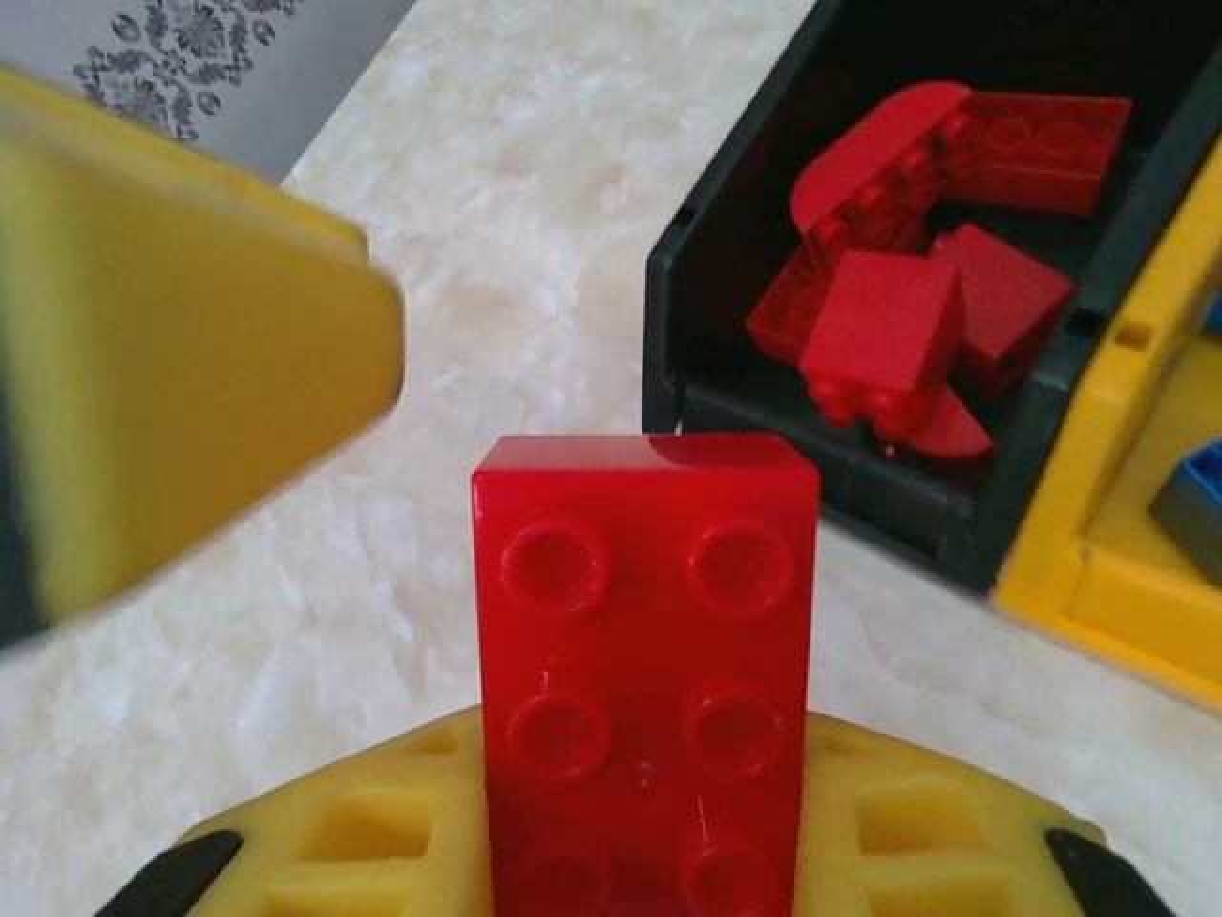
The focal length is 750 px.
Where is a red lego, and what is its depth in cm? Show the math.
Pixel: (646, 562)
Opposite edges: (482, 675), (806, 675)
Span in pixels = 806 - 482 = 324 px
Actual span ≈ 2.9 cm
Distance from the camera = focal length · actual span / span in pixels = 750 · 2.9 / 324 = 6.7 cm
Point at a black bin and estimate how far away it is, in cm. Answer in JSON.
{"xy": [854, 52], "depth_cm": 24.8}
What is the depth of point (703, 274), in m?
0.23
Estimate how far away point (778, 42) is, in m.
0.35
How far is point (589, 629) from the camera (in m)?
0.07
